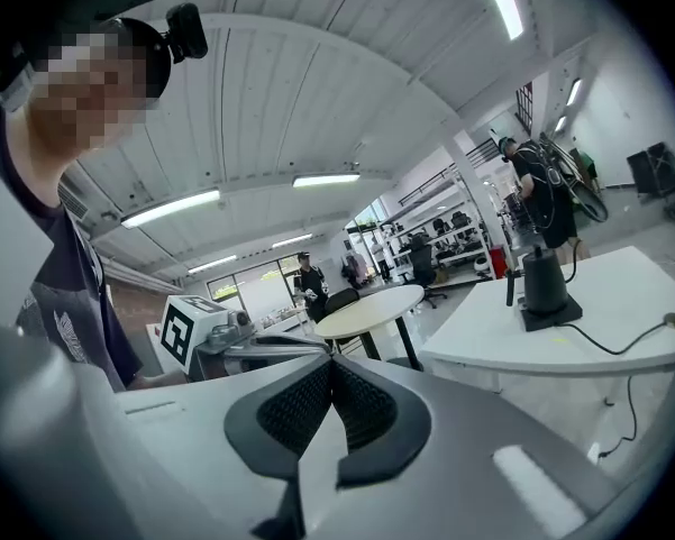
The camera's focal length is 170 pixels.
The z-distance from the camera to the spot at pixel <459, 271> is 2.98 m.
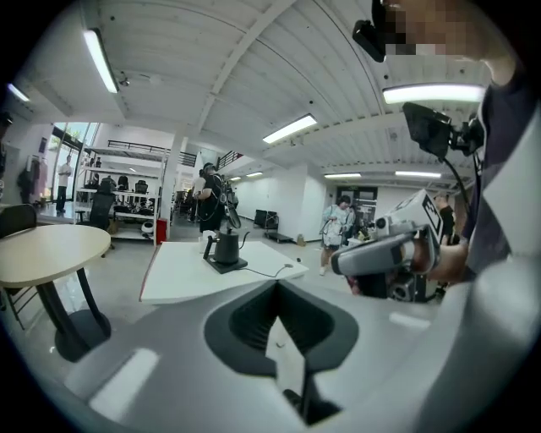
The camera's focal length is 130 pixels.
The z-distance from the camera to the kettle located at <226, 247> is 0.59 m.
